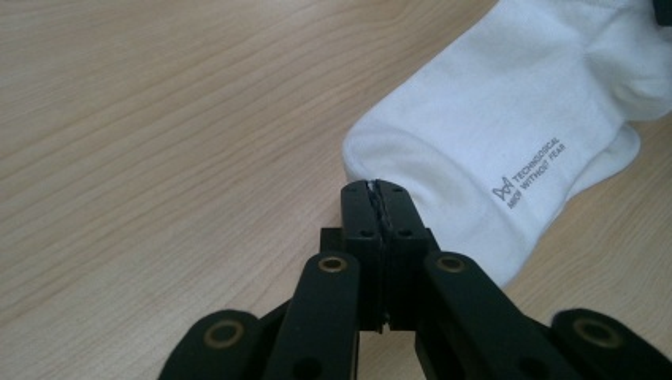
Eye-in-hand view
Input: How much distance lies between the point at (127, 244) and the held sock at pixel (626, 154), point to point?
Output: About 10.1 inches.
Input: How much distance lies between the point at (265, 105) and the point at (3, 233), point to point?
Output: About 5.1 inches.
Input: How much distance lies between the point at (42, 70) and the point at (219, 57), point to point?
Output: About 3.6 inches.
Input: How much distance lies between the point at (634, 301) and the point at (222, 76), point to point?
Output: About 9.2 inches.
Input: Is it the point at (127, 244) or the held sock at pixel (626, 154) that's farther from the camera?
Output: The held sock at pixel (626, 154).
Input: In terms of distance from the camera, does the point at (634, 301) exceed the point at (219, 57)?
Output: No.
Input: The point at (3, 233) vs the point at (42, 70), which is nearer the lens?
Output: The point at (3, 233).
